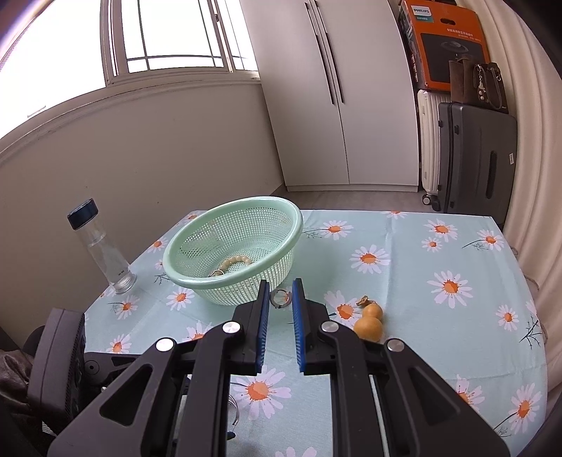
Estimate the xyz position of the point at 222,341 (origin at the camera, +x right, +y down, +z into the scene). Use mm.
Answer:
(-20, 38, 68)

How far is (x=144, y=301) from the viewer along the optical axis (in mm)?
324

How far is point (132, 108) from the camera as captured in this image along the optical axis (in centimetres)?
58.5

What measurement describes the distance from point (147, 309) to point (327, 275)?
30.5 centimetres

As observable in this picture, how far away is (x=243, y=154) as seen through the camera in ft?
4.054

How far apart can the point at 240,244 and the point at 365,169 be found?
1229mm

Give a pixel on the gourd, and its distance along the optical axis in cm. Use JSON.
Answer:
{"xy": [369, 322], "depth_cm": 18.5}

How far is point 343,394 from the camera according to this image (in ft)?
0.143

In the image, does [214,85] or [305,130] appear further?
[305,130]

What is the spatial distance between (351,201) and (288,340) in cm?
125.6

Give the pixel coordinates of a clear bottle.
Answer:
[102, 246]

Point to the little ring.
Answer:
(281,297)

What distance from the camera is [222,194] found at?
1125 mm

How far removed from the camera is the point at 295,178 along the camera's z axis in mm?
1606

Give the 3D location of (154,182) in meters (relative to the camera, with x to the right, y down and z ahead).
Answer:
(-0.501, -0.205, 0.749)

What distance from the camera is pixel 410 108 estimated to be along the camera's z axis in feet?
3.146

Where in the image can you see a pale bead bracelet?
(237,259)

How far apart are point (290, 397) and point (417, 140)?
1440mm

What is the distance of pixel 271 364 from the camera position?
0.658 feet

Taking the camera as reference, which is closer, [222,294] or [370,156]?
[222,294]

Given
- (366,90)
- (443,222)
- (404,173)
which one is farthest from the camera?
(404,173)
